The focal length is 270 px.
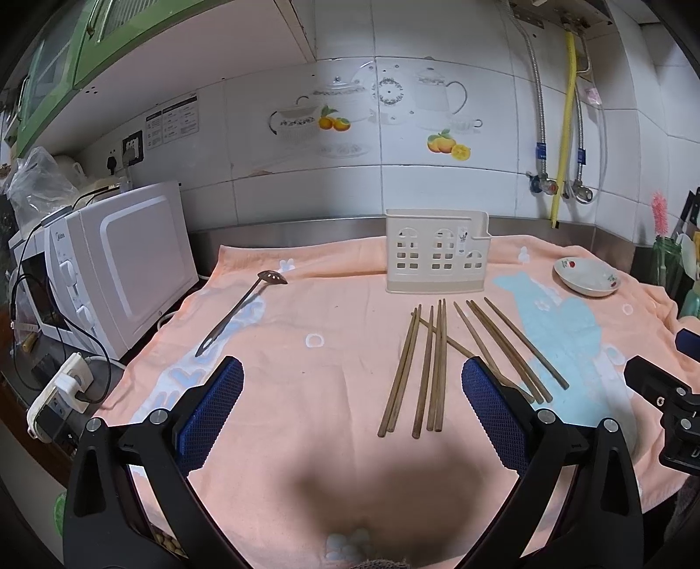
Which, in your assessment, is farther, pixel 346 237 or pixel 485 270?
pixel 346 237

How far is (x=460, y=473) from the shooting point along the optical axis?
0.177 metres

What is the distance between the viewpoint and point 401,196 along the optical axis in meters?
0.550

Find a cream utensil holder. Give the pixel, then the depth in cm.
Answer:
(435, 252), 44.4 cm

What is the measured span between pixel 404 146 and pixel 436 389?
46.2cm

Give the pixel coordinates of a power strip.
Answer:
(57, 394)

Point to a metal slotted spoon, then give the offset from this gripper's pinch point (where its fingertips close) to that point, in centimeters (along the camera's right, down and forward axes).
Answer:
[273, 277], offset (-15.5, -4.5, 38.5)

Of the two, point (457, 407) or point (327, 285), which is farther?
point (327, 285)

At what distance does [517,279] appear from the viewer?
511 millimetres

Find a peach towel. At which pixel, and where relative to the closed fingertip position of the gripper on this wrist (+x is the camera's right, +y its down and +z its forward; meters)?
[333, 420], offset (-0.019, 0.104, 0.115)

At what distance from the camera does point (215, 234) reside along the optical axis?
0.561m

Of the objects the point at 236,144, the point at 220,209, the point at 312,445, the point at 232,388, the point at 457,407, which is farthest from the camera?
the point at 220,209

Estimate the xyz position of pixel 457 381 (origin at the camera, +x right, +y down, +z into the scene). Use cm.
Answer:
(12.2, 11.4, 28.1)

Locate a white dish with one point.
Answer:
(586, 277)

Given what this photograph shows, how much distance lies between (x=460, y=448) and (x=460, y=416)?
4.0cm

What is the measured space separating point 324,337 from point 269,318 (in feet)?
0.349

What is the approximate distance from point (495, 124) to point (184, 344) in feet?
2.457

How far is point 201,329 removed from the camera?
39.0cm

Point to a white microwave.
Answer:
(118, 263)

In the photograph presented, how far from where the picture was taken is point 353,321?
40.8 centimetres

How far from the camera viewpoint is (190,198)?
0.545 meters

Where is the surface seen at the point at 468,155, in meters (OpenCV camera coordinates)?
(0.254, -0.278, 0.504)

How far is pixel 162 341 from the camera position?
36.2 centimetres
